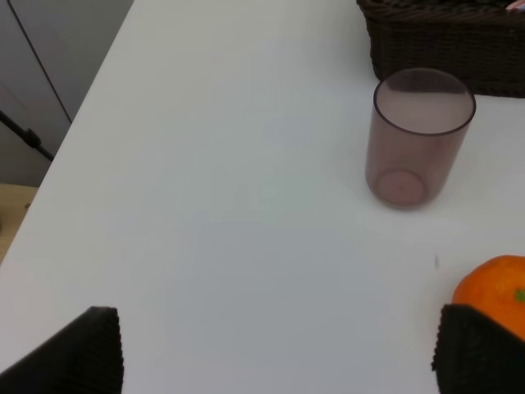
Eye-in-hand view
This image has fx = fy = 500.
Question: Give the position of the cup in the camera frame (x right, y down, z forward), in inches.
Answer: (4.8, -2.7, 15.4)

